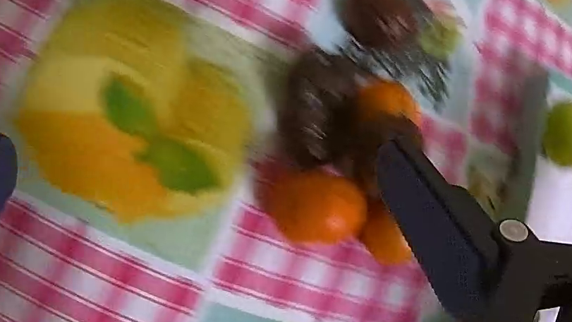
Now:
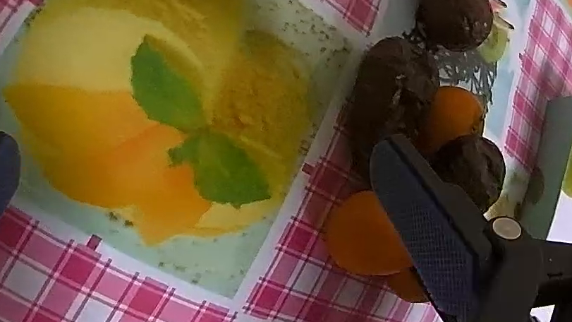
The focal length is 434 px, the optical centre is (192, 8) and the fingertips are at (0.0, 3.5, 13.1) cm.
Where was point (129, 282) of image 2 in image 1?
[111, 257]
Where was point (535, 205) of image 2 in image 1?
[516, 183]
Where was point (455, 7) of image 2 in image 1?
[375, 15]
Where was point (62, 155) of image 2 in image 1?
[55, 160]
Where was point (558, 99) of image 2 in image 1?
[532, 80]
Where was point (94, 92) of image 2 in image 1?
[76, 114]
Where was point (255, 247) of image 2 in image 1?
[212, 227]
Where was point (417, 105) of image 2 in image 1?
[333, 99]
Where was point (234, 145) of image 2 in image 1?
[185, 146]
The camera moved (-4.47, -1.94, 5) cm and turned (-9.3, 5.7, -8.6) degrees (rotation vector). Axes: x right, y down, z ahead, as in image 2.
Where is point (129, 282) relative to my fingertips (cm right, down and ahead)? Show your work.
In image 1: (111, 257)
Lens distortion: large, but it mostly cancels out here
Corrected for the turn = (111, 257) rotated by (9.3, -5.7, 8.6) degrees = (43, 159)
Parallax in y = 159 - 282 = -123 px
Pixels from centre = 159 - 8 = 151 px
Depth = (focal length × move down - pixels from centre × move ahead) / parallax = (434 × (-1.94) - 151 × 5) / (-123) = (-841.96 - 755) / (-123) = -1596.96 / (-123) = 13.0 cm
Right of the camera ≈ -2.2 cm
Down from the camera ≈ 9.7 cm
From the fingertips = (right, down, depth) - fingertips = (-2.2, 9.7, 13.0) - (0.0, 3.5, 13.1) = (-2.2, 6.2, -0.1) cm
Is that point where the fingertips would close? no
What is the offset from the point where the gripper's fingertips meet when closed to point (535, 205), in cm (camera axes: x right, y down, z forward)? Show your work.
In image 1: (516, 183)
Lens distortion: too large to triangulate
Depth ≈ 17.7 cm
Right of the camera ≈ 20.4 cm
Down from the camera ≈ 11.7 cm
From the fingertips = (right, down, depth) - fingertips = (20.4, 11.7, 17.7) - (0.0, 3.5, 13.1) = (20.4, 8.2, 4.6) cm
Is that point where the fingertips would close? no
